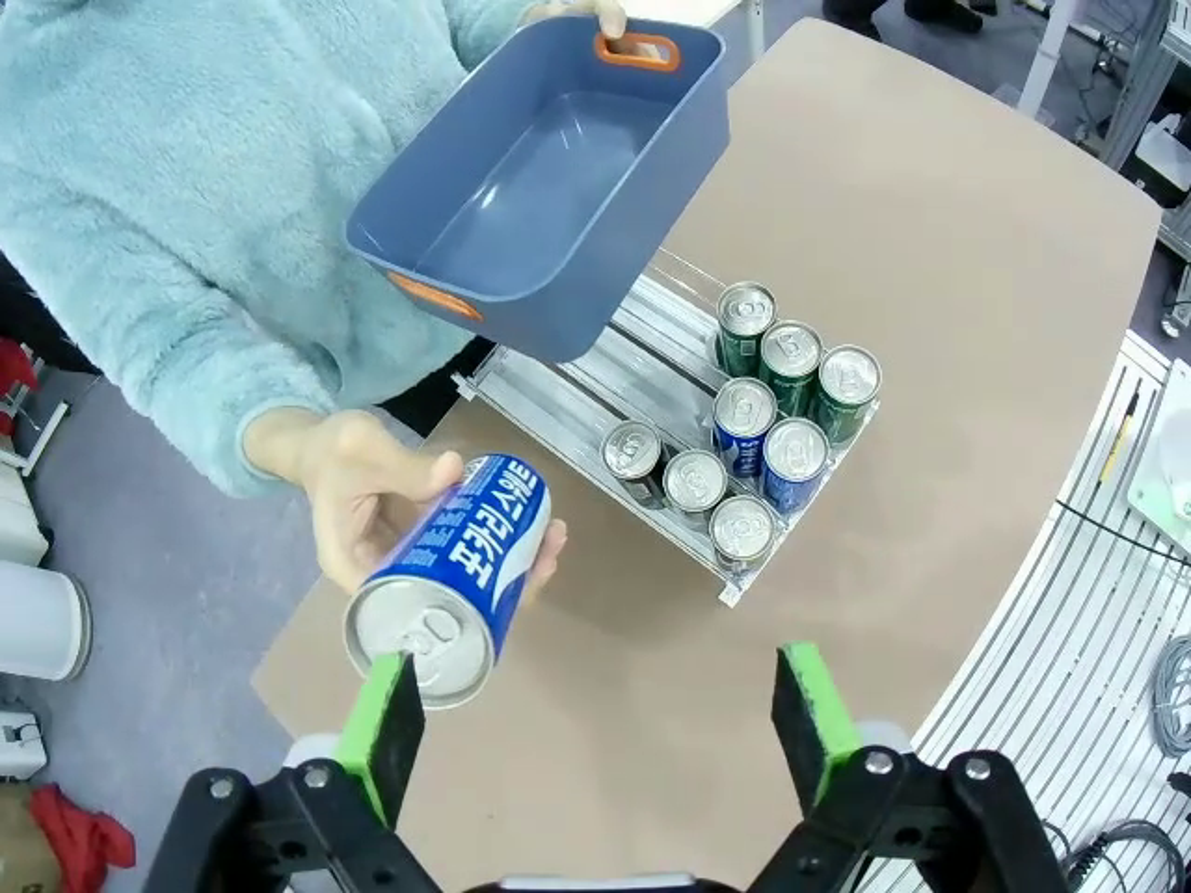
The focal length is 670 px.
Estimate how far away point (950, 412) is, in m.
0.625
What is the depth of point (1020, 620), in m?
0.667
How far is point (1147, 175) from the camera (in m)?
1.305
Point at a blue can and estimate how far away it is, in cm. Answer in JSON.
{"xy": [747, 408], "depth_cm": 52.5}
